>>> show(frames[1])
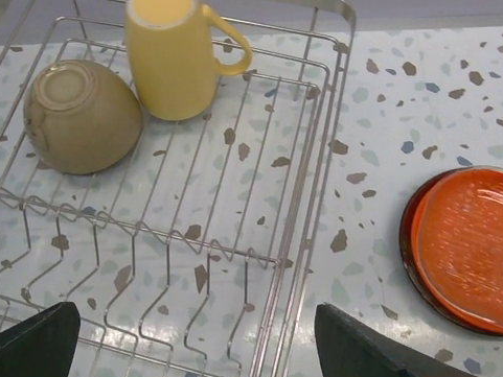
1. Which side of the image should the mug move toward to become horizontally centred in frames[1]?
Right
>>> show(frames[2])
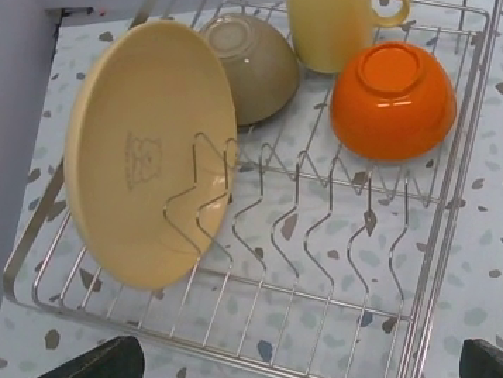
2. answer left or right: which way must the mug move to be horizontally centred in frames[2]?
Left
